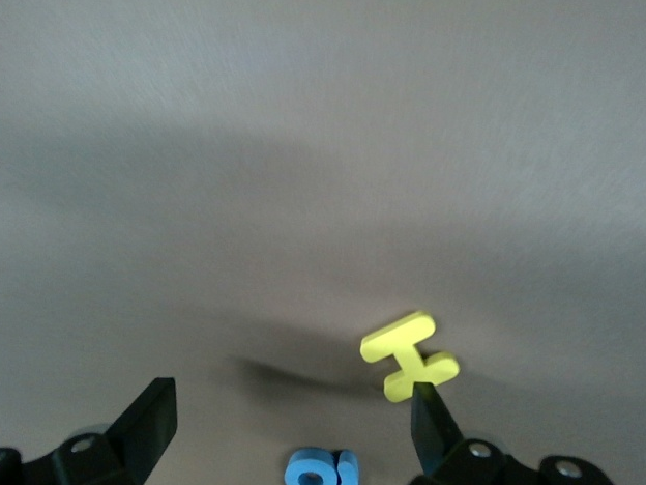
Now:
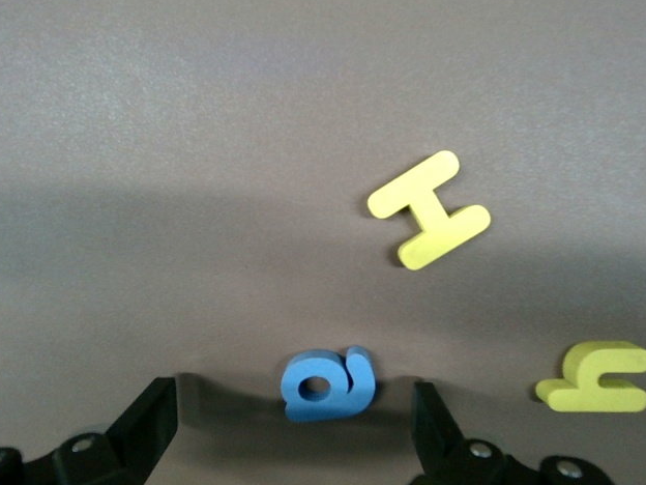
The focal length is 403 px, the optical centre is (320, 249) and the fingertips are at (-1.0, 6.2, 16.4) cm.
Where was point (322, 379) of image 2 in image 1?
[317, 475]
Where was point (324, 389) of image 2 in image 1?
[318, 481]
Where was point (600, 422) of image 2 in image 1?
out of view
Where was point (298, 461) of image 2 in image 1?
out of view
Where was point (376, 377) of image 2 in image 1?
[359, 482]
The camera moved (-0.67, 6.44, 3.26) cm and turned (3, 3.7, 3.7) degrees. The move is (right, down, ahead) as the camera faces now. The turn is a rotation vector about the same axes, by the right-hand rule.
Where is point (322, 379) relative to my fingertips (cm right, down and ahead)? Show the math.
Same point in image 1: (317, 475)
Lens distortion: small
Without the rotation = (317, 475) rotated by (-3, -3.7, -3.7) degrees = (306, 505)
Shift in y = 505 - 379 = 126 px
Pixels from centre = 505 - 249 = 256 px
Depth = (focal length * move down - pixels from centre * move ahead) / shift = (403 * 6.44 - 256 * 3.26) / 126 = (2595.32 - 834.56) / 126 = 1760.76 / 126 = 14.0 cm
Right of the camera = (x - centre x) * depth / focal length = (322 - 320) * 14.0 / 403 = 0.1 cm
Down from the camera = (y - centre y) * depth / focal length = (379 - 249) * 14.0 / 403 = 4.5 cm
Offset = (right, down, depth) - fingertips = (0.1, 4.5, 14.0) - (-1.0, 6.2, 16.4) = (1.1, -1.7, -2.4) cm
Between the fingers? no
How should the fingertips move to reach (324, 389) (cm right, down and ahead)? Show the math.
Same point in image 1: (318, 481)
Lens distortion: small
Without the rotation = (318, 481) rotated by (-3, -3.7, -3.7) degrees = (308, 511)
Shift in y = 511 - 389 = 122 px
Pixels from centre = 511 - 249 = 262 px
Depth = (focal length * move down - pixels from centre * move ahead) / shift = (403 * 6.44 - 262 * 3.26) / 122 = (2595.32 - 854.12) / 122 = 1741.2 / 122 = 14.3 cm
Right of the camera = (x - centre x) * depth / focal length = (324 - 320) * 14.3 / 403 = 0.1 cm
Down from the camera = (y - centre y) * depth / focal length = (389 - 249) * 14.3 / 403 = 5.0 cm
Offset = (right, down, depth) - fingertips = (0.1, 5.0, 14.3) - (-1.0, 6.2, 16.4) = (1.1, -1.2, -2.1) cm
Between the fingers? maybe
